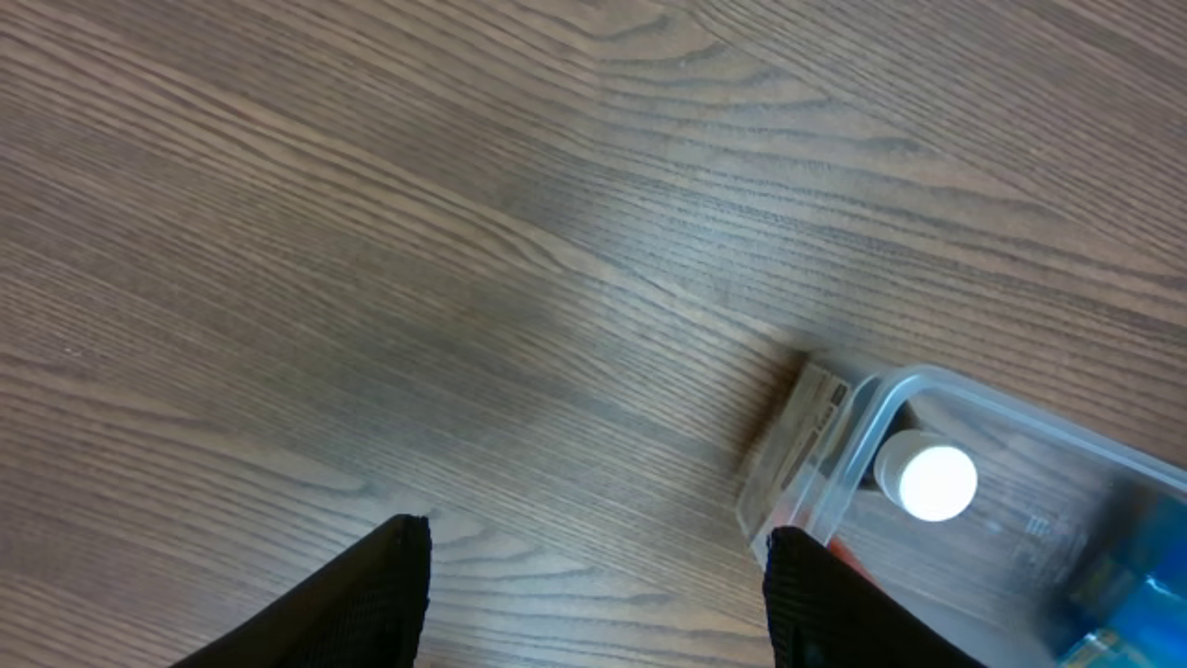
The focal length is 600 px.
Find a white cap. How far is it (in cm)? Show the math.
Position in the image: (924, 472)
Opposite edges: (903, 509), (946, 442)
Span in the image = √((946 - 903)² + (509 - 442)²) = 80 px
Physical span ≈ 2.9 cm
Depth = focal length · physical span / span in the image = 600 · 2.9 / 80 = 21.8 cm
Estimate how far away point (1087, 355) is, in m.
0.339
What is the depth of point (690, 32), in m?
0.297
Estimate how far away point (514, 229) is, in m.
0.307
